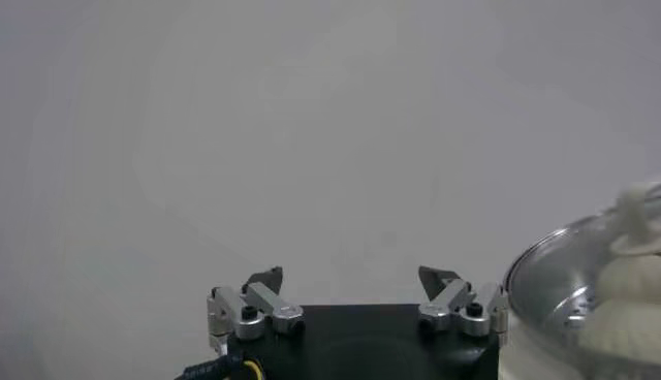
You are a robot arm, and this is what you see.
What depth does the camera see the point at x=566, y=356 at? Looks like 22.7 centimetres.
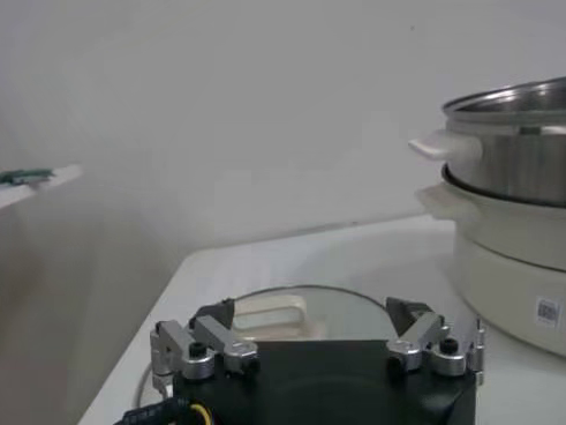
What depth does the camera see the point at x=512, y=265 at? Looks like 33.1 centimetres.
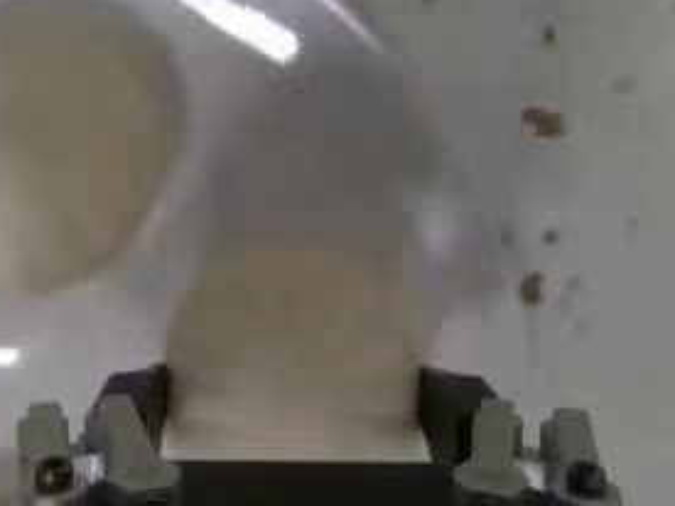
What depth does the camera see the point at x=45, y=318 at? Looks like 25.9 centimetres.
